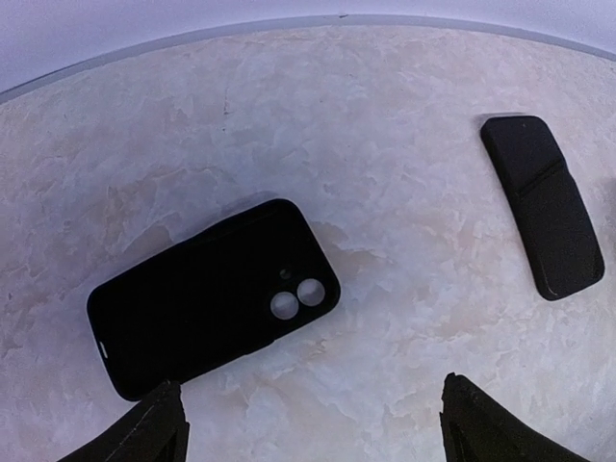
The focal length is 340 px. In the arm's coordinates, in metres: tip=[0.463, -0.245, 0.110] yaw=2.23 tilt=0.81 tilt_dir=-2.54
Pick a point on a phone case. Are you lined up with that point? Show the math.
Phone case: at (189, 310)
Going straight down, the gripper lands at: (302, 377)
Error right in the image ≈ -0.067 m
Error up in the image ≈ 0.038 m
Image right, in the arm's axes = (cos(yaw), sin(yaw)) = (cos(2.23), sin(2.23)) = (-0.612, 0.790)
Image up, in the arm's axes = (-sin(yaw), cos(yaw)) = (-0.790, -0.612)
Move = error right · image right + error up · image up = -0.067 · (-0.612, 0.790) + 0.038 · (-0.790, -0.612) = (0.011, -0.076) m
Target = tip + move = (0.463, -0.245) + (0.011, -0.076) = (0.474, -0.321) m
Distance to move = √(0.011² + (-0.076)²) = 0.077 m
Lined up (within 0.02 m)? 0.077 ≥ 0.02, so no
